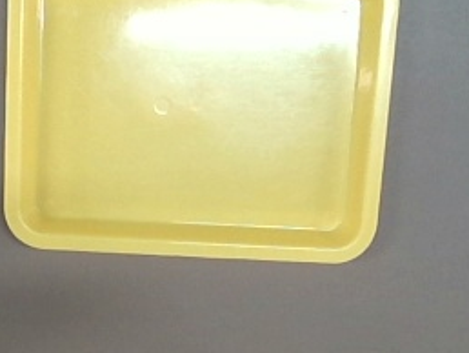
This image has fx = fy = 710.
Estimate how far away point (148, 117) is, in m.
0.643
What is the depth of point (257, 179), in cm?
64.9
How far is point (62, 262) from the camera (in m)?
0.664
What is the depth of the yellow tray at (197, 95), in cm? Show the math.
Physical span ≈ 33.1 cm
Edge pixels: (8, 94), (386, 112)
Span in pixels = √((386 - 8)² + (112 - 94)²) = 378 px
Distance from the camera = focal length · physical span / span in pixels = 710 · 33.1 / 378 = 62.2 cm
